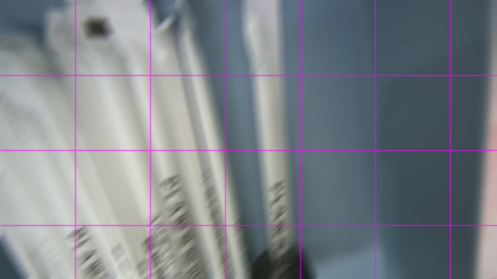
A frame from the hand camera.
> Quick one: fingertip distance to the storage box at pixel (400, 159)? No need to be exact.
7cm
